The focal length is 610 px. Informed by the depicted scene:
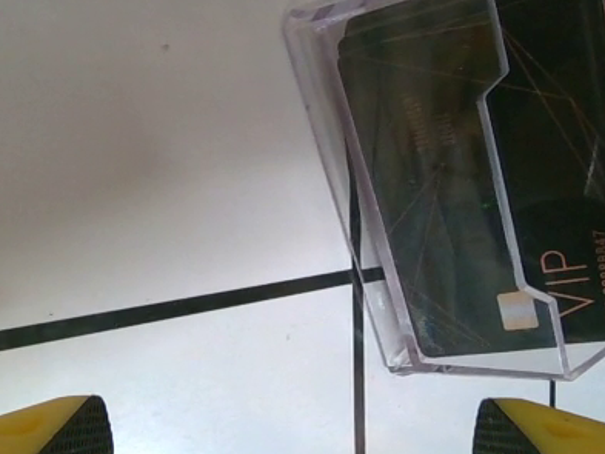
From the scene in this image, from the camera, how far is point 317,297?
0.530 ft

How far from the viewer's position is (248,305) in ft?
0.486

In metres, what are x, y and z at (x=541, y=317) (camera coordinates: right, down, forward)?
(0.059, 0.022, 0.153)

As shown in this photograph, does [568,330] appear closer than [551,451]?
No

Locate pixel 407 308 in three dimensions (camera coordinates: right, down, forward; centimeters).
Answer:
(2.8, 2.2, 16.8)

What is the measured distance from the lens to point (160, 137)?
13.0 centimetres

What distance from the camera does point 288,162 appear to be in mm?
152

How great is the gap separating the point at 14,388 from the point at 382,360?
0.100m

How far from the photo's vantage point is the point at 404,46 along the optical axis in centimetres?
14.1

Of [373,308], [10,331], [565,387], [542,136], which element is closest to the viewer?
[10,331]

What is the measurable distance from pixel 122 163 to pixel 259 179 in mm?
35

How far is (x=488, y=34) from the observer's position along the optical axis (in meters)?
0.133

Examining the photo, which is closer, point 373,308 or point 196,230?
point 196,230

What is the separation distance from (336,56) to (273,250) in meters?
0.052

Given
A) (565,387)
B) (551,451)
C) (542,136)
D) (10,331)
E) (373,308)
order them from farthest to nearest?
(565,387) → (373,308) → (542,136) → (10,331) → (551,451)

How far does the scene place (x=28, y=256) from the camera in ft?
0.380

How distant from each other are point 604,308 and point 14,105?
0.138 meters

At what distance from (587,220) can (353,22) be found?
72 mm

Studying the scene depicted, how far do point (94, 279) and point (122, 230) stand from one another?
0.012m

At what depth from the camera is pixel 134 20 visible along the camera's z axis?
0.408ft

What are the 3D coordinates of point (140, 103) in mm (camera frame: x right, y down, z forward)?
(-34, -26, 127)

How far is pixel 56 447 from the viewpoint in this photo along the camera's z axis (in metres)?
0.075
